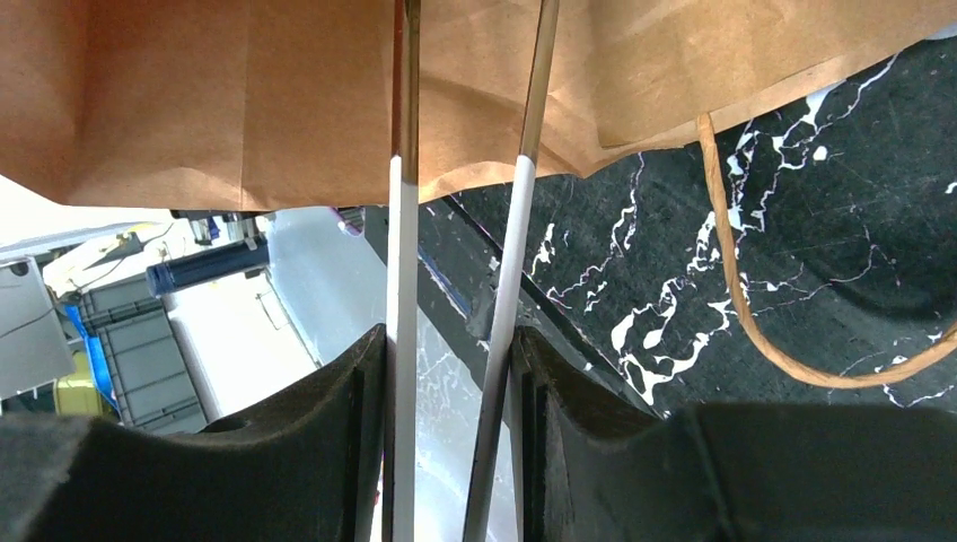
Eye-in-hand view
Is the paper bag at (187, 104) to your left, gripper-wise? Yes
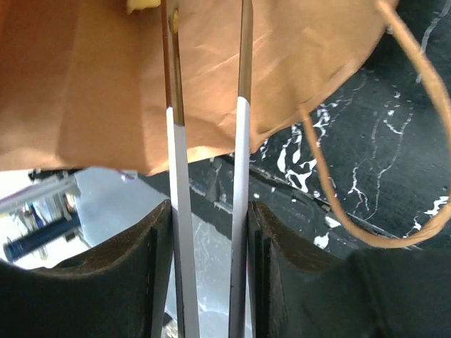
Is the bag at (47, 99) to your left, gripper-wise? Yes
